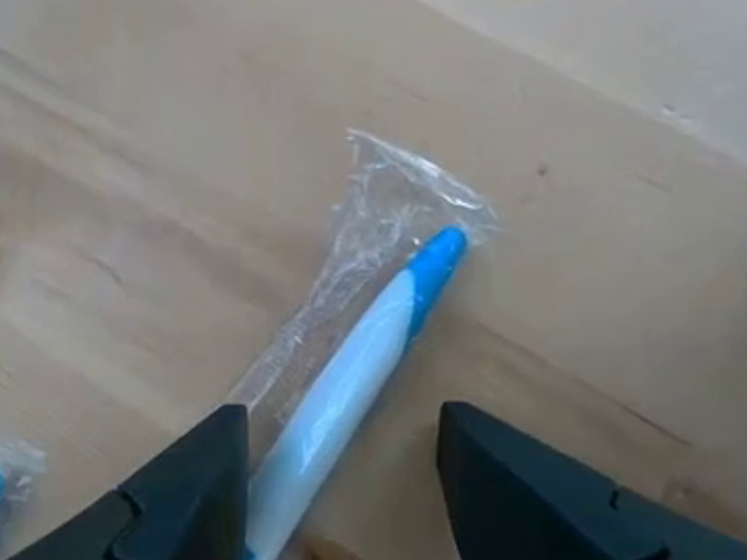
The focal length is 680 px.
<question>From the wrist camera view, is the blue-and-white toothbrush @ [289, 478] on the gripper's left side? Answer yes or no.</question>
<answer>Yes</answer>
